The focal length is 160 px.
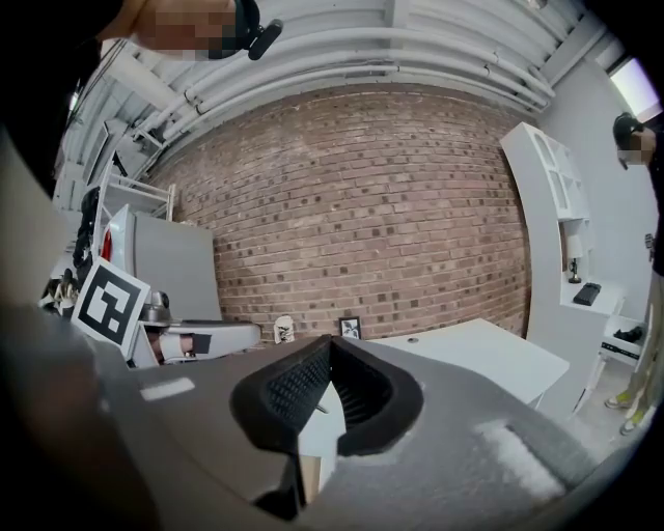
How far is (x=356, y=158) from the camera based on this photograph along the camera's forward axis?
0.800 m

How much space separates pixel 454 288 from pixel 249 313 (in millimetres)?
1215

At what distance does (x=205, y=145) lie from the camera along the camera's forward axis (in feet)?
3.124

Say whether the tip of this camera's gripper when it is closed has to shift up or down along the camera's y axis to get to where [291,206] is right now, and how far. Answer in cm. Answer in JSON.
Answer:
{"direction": "up", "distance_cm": 35.5}

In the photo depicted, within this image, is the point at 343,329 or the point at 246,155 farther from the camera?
the point at 246,155

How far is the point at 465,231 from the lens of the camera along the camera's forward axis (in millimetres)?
731

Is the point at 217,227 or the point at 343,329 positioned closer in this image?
the point at 343,329

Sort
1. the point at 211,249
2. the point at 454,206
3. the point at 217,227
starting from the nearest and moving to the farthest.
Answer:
the point at 454,206
the point at 211,249
the point at 217,227

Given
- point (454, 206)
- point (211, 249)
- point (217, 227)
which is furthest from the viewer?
point (217, 227)

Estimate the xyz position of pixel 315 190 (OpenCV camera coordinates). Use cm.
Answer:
(-8.4, -39.0, 82.8)

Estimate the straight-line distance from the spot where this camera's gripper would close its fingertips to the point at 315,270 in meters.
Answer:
0.728

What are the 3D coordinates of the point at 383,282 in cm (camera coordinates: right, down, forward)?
(27.2, 11.5, 79.0)

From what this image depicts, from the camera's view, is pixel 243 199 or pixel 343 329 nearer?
pixel 343 329

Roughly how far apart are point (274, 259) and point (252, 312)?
36.1 cm

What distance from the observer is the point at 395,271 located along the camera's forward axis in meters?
0.782

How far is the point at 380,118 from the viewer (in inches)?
30.67

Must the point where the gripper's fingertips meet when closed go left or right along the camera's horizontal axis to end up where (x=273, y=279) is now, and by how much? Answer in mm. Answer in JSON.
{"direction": "left", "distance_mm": 320}

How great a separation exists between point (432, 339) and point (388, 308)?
275mm

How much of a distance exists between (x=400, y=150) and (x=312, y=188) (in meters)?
0.567

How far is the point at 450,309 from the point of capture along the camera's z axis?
0.744m

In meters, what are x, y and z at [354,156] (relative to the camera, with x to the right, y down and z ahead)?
(0.133, -0.599, 0.801)

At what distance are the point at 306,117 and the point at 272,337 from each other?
144.2 centimetres

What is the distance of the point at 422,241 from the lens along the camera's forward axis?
0.764 metres

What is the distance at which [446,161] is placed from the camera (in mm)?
733

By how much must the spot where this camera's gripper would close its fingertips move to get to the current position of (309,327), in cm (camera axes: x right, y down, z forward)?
(-11.2, 32.0, 73.0)

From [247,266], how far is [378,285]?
29.84 inches

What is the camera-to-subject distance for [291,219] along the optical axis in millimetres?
846
